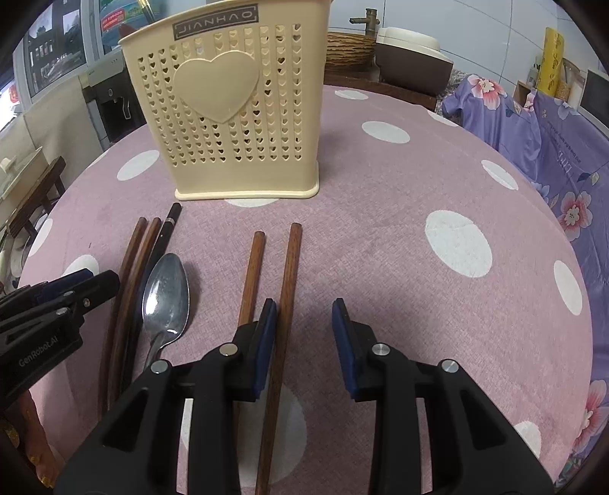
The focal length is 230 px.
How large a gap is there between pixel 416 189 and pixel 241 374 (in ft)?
0.681

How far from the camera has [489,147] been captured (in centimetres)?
29.8

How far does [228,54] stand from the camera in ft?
0.316

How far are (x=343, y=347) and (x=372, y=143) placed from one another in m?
0.243

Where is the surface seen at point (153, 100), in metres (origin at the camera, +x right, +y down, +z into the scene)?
(-0.105, -0.102, 0.114)

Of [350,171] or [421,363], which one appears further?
[350,171]

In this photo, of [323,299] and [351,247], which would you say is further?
[351,247]

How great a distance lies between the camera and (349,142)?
9.97 inches

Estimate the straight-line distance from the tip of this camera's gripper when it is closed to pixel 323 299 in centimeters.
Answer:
1.3

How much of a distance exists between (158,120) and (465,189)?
0.297 m

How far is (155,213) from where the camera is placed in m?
0.181

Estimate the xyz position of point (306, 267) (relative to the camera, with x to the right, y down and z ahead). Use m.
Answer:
(0.002, 0.013, 0.148)

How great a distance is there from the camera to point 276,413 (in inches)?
3.67

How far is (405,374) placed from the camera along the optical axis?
63 mm

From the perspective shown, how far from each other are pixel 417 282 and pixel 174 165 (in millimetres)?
204

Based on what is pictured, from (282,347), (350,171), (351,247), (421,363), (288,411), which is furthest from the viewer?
(350,171)

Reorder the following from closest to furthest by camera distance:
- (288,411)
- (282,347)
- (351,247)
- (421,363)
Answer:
(421,363), (288,411), (282,347), (351,247)

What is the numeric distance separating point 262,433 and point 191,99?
198mm

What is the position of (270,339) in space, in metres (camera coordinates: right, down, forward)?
(-0.015, 0.041, 0.098)

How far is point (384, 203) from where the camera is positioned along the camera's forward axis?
7.32 inches

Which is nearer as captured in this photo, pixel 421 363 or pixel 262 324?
pixel 421 363

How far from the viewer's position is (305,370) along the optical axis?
0.354ft

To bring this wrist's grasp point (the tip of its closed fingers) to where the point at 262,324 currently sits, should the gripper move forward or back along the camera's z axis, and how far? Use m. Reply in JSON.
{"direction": "back", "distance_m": 0.032}

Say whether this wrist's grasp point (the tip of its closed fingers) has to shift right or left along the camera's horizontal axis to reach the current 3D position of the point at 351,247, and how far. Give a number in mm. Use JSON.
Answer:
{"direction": "right", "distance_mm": 31}

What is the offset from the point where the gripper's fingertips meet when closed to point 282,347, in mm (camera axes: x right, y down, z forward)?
(-13, 16, -15)

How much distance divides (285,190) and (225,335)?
0.391 ft

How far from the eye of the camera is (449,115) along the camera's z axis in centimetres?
49.1
